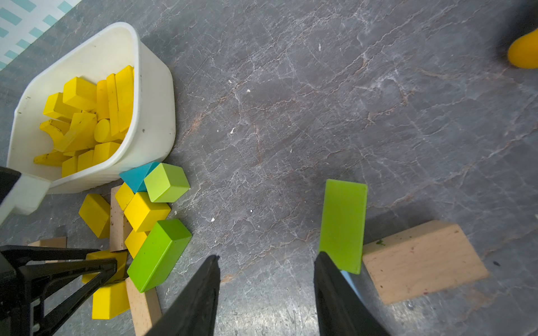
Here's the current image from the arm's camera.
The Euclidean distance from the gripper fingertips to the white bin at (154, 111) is 193 millimetres.
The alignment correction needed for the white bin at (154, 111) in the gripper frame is 122 millimetres left and 43 millimetres up.
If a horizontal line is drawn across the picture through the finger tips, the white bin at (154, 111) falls above it.
